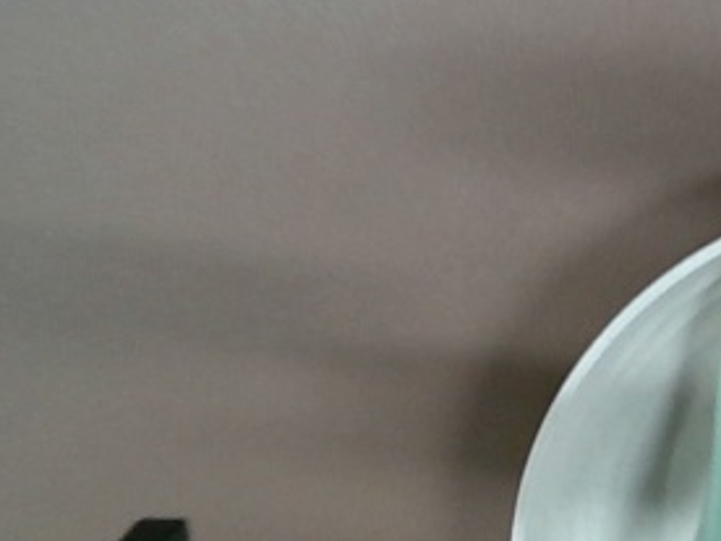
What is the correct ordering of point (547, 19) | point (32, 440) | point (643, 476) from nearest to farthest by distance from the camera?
point (547, 19) → point (643, 476) → point (32, 440)

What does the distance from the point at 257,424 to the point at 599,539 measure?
3.75 inches

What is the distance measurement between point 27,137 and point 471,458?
0.139 m

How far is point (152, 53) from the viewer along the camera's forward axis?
257 millimetres

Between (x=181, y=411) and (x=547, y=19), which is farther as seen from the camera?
(x=181, y=411)

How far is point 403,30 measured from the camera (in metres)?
0.244

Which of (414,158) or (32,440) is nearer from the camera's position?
(414,158)

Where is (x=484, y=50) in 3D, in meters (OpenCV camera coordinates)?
(0.030, -0.053, 0.242)

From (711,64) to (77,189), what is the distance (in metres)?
0.161

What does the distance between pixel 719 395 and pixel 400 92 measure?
0.361 ft

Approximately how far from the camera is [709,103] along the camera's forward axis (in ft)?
0.773

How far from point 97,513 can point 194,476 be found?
2.9 centimetres

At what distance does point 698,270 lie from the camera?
0.233 meters

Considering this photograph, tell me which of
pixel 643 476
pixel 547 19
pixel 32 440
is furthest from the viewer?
pixel 32 440

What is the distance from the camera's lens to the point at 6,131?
0.269 meters

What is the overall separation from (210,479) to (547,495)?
9.2 centimetres

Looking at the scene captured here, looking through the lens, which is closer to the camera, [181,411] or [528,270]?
[528,270]

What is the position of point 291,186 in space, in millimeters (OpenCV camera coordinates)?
(-17, -21, 260)

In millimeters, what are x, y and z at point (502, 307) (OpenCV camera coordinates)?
(37, 9, 259)

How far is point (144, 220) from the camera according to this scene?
26.9cm

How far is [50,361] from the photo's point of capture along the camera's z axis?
28.5 cm

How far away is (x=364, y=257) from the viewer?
10.30 inches

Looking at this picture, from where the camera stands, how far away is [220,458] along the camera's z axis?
28.4 cm
